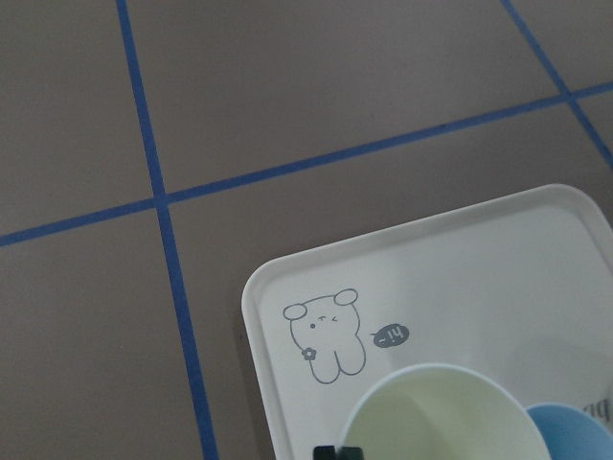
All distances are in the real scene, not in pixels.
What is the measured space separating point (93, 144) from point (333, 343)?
287 mm

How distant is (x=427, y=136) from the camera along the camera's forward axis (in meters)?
0.436

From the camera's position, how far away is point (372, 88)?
0.458 m

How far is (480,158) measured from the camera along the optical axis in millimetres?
428

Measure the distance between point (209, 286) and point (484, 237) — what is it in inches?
9.47

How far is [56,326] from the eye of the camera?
1.142ft

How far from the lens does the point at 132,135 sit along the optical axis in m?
0.423

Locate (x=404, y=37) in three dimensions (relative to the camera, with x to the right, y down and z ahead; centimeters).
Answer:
(10.7, -21.4, 48.9)

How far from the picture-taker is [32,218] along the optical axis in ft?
1.262

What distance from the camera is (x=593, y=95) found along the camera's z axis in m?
0.466

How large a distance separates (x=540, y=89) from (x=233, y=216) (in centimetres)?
34.6

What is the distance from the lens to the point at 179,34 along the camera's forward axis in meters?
0.477

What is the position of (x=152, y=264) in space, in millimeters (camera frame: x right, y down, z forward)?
(-129, 27, 372)

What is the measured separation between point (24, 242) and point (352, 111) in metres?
0.320

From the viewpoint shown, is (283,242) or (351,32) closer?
(283,242)

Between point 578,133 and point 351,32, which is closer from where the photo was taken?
point 578,133

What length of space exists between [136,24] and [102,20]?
1.46 inches

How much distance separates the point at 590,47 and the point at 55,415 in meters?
0.628

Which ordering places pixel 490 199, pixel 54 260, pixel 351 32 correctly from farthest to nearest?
pixel 351 32
pixel 490 199
pixel 54 260

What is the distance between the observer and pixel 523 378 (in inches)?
13.59

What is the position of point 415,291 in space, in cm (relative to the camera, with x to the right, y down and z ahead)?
(9.0, 4.9, 37.0)

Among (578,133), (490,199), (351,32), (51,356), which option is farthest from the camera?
(351,32)

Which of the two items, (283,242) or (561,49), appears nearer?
(283,242)
